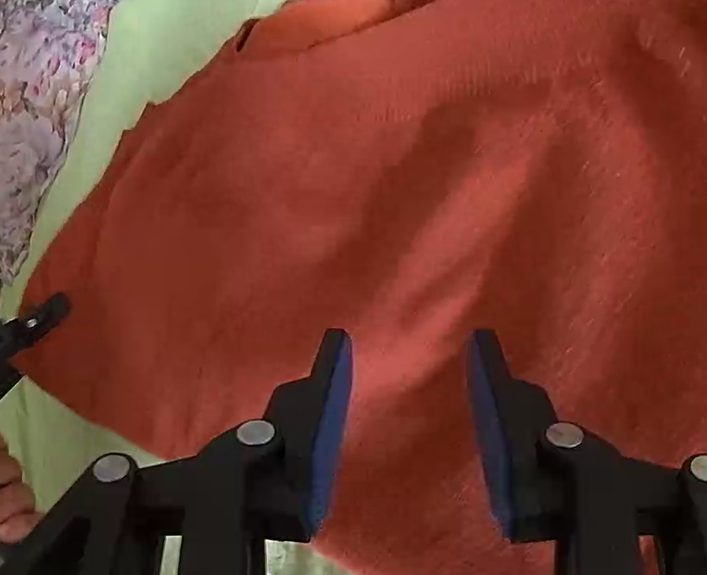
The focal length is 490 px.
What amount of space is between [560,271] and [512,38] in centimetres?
9.5

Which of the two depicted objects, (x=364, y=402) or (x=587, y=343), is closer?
(x=587, y=343)

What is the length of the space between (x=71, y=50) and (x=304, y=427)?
2.485ft

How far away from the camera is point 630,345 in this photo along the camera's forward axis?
124mm

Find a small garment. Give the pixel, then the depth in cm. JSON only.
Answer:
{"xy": [452, 188], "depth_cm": 16.4}

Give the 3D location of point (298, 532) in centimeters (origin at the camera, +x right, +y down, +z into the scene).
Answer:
(-0.9, 3.8, 6.9)

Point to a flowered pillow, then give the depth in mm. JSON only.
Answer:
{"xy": [11, 141], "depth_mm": 598}

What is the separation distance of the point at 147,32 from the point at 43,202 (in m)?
0.331

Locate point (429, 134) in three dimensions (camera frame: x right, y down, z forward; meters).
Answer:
(0.029, -0.060, 0.183)

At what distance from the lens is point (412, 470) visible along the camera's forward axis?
0.525ft

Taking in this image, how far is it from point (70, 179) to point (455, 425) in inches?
23.81

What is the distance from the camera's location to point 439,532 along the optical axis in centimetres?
14.5

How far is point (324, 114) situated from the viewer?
0.702 feet

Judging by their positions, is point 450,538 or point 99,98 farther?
point 99,98

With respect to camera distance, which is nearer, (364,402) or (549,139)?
(549,139)

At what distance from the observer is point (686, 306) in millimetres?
117

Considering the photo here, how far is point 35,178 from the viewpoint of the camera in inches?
24.95

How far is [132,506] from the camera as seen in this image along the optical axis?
6.6 centimetres

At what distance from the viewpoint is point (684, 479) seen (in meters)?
0.062
